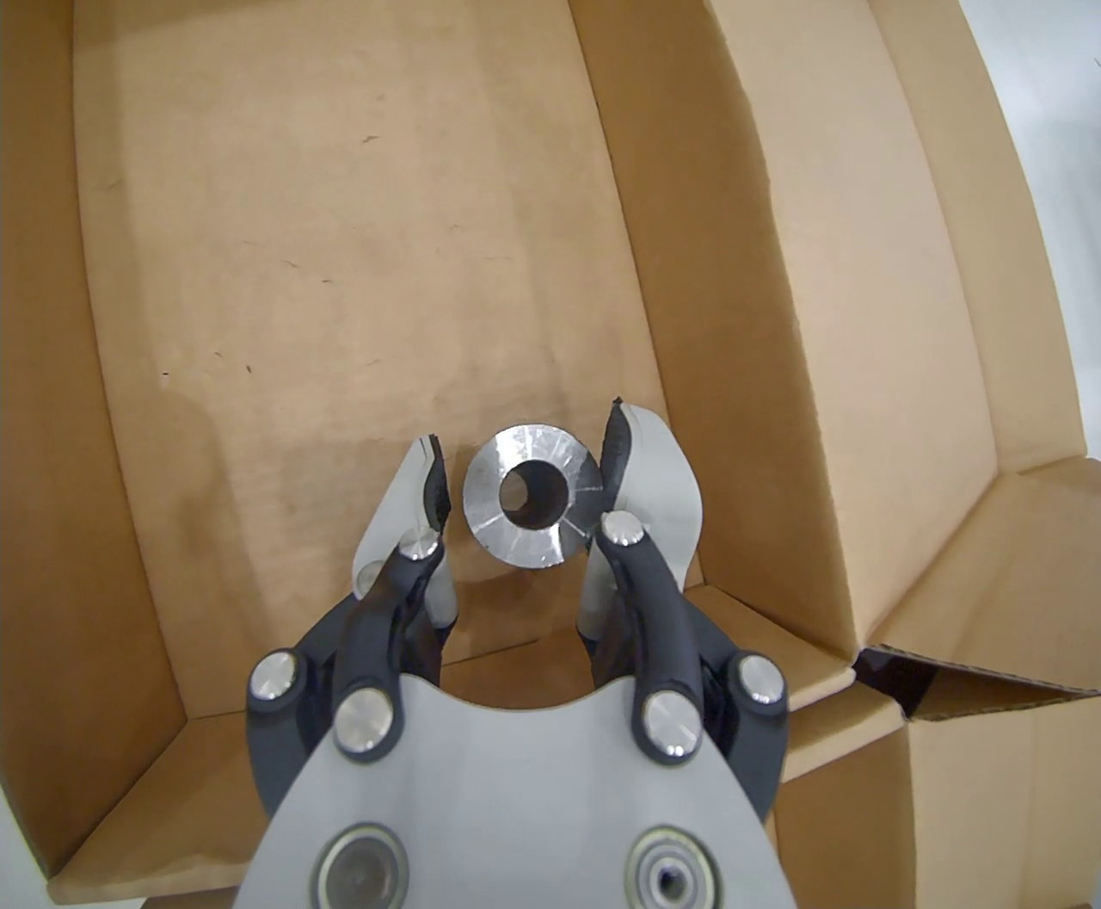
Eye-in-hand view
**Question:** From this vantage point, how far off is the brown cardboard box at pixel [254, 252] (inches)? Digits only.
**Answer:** 5.7

